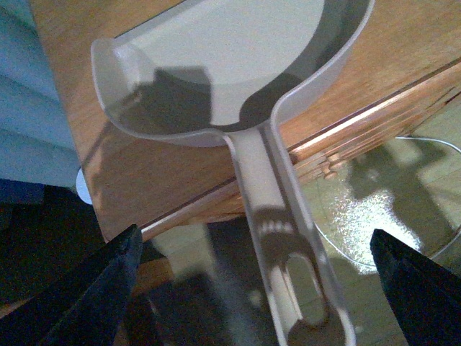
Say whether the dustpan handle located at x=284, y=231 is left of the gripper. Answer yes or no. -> No
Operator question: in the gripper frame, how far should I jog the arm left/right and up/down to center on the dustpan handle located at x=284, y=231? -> Right 0.018 meters, then down 0.025 meters
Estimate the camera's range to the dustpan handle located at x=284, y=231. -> 0.142 meters
